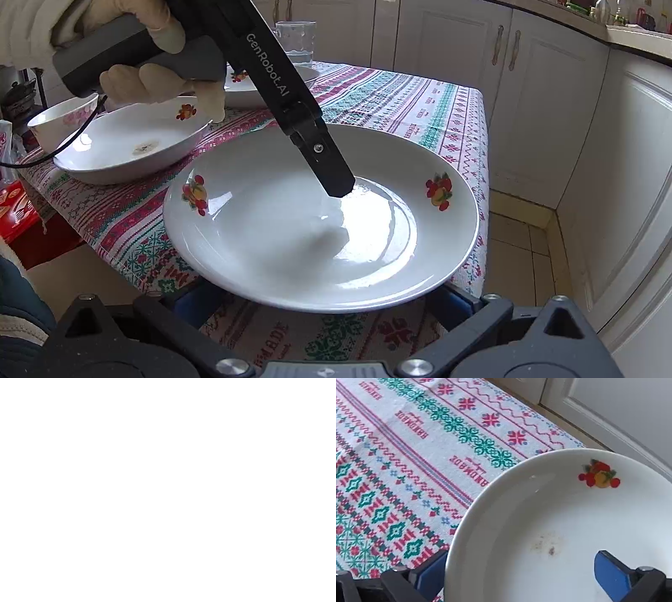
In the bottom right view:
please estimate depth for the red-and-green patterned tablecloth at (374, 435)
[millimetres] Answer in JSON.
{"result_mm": 198}
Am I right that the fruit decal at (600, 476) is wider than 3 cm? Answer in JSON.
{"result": false}
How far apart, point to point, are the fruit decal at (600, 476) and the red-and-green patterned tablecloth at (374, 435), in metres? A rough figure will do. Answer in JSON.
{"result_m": 0.18}
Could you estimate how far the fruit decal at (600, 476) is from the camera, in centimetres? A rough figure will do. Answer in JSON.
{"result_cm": 18}
